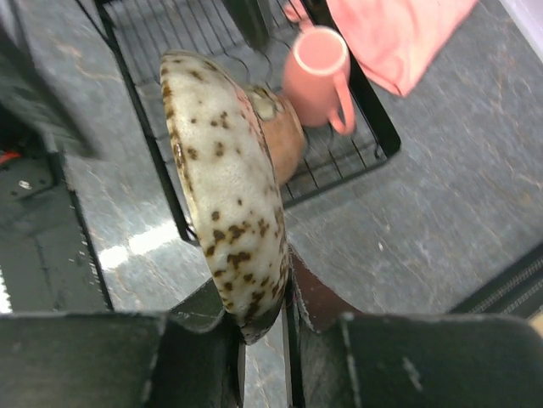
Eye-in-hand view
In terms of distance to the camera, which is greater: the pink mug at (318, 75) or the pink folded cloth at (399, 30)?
pink folded cloth
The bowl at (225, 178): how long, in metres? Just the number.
0.074
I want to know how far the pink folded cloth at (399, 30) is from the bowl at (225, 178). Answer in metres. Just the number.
0.519
